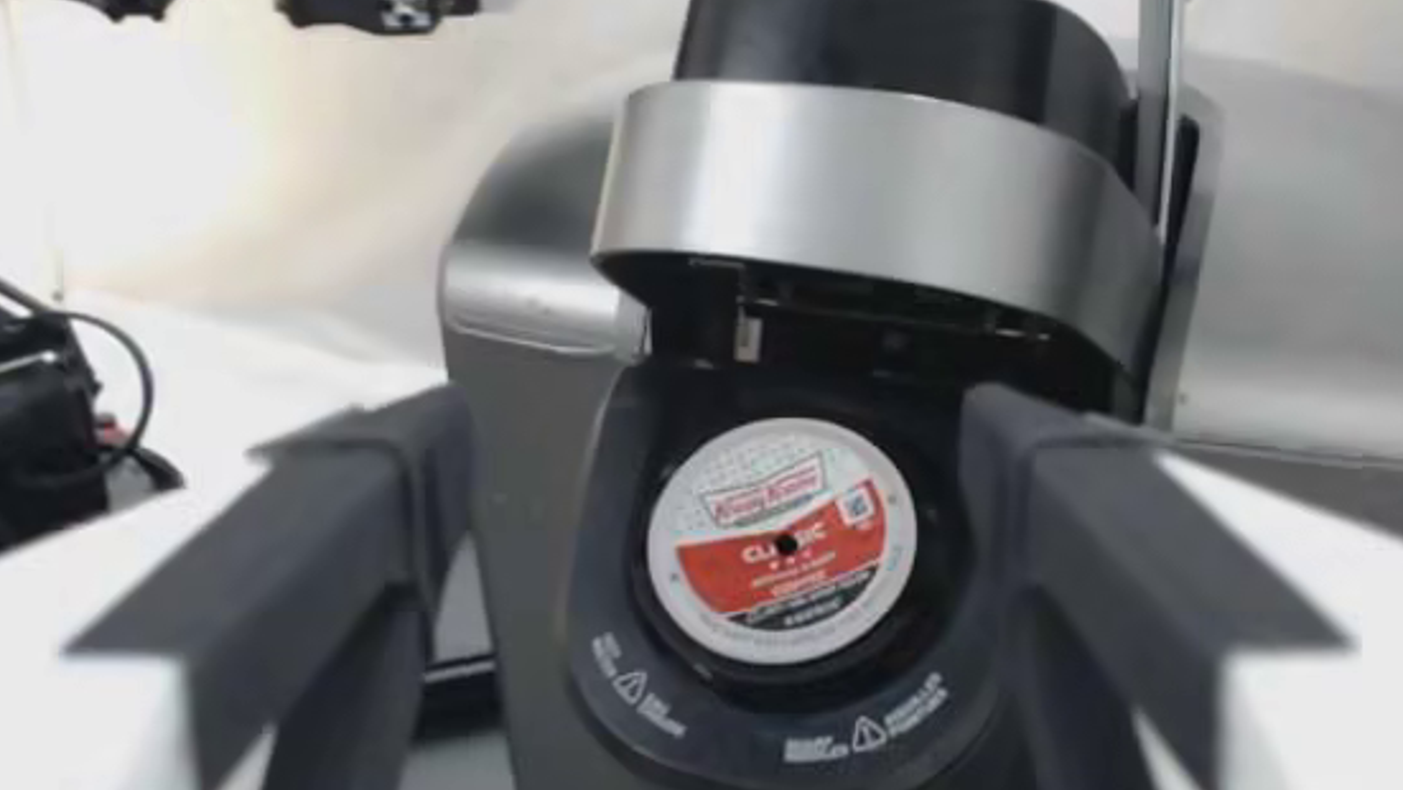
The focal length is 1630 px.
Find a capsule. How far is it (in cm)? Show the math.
Location: (780, 521)
Endpoints: (648, 542), (915, 542)
Apparent span = 915 - 648 = 267 px
Real span ~ 5.1 cm
Distance = focal length * real span / apparent span = 1630 * 5.1 / 267 = 31.1 cm
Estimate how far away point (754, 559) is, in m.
0.302
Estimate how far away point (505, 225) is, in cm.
40.2
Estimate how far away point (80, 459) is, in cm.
63.9
